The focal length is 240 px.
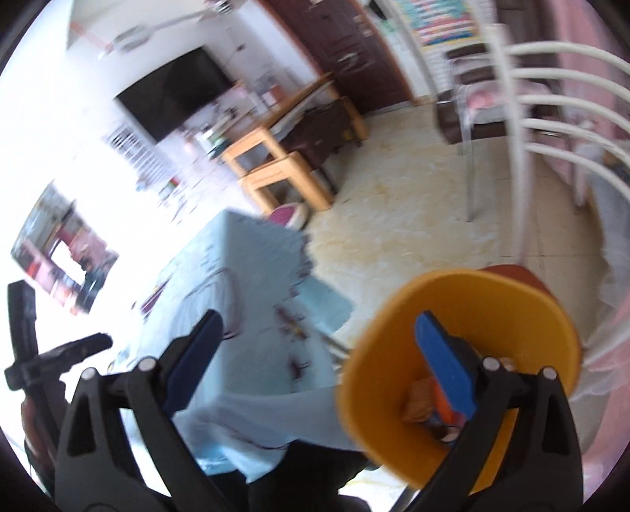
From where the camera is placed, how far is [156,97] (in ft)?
3.97

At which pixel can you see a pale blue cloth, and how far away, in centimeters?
(252, 252), 41.2 centimeters

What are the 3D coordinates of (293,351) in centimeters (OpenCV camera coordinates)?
(-3.7, 14.6, 32.3)

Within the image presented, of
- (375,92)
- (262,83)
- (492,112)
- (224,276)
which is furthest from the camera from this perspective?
(375,92)

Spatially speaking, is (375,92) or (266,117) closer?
(266,117)

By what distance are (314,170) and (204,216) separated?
87.6cm

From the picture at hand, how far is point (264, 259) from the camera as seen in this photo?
0.44 metres

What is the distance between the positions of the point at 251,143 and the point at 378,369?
1.53m

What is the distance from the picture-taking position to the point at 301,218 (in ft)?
5.34

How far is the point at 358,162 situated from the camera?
1.86 meters

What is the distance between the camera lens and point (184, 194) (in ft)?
5.01

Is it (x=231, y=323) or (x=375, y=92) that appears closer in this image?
(x=231, y=323)

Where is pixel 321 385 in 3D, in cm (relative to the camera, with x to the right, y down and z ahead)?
(0.4, 21.5, 33.8)

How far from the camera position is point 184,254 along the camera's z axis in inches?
16.83

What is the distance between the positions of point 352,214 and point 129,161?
1.56m

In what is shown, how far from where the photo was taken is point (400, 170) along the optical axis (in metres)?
1.50

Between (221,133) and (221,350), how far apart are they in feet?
6.19

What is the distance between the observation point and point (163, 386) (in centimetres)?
5.7
